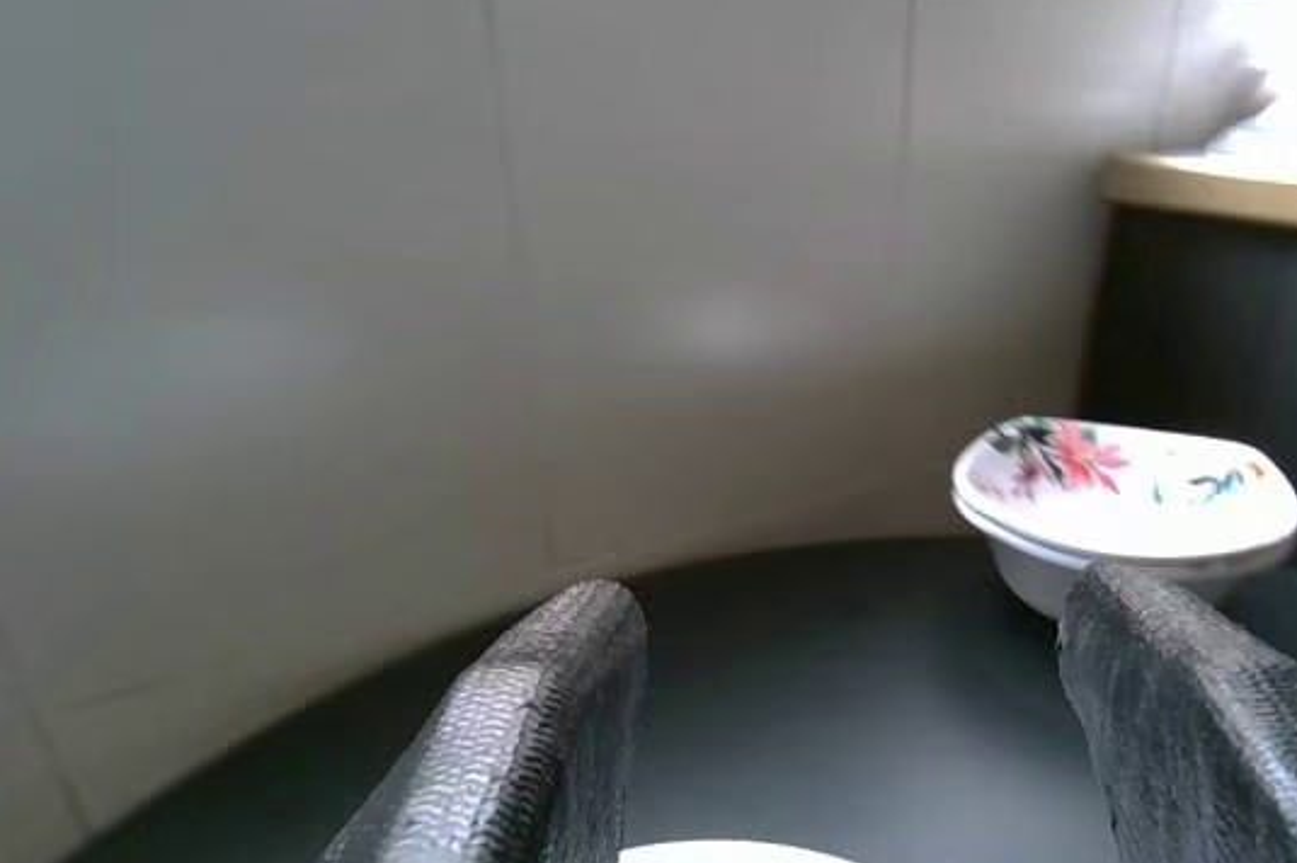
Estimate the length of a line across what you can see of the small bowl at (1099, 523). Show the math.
Actual size ≈ 12.0 cm
Edges: (954, 505), (1291, 547)
Size in the image = √((1291 - 954)² + (547 - 505)²) = 340 px
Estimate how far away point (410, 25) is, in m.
0.324
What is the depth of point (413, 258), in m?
0.352
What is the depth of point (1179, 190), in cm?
50.6
